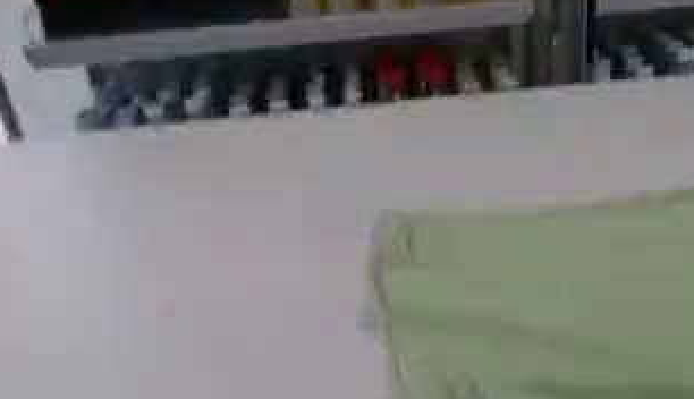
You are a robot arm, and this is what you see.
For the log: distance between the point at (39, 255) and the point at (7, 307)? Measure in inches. 2.4 inches
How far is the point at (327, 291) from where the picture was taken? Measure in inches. 16.8 inches
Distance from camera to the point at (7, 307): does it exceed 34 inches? no
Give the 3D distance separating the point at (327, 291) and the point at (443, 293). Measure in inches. 2.7 inches
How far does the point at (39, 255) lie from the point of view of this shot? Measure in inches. 20.0 inches
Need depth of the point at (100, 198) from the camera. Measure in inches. 22.9 inches
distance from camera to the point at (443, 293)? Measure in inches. 15.9 inches
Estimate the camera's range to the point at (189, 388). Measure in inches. 14.3 inches
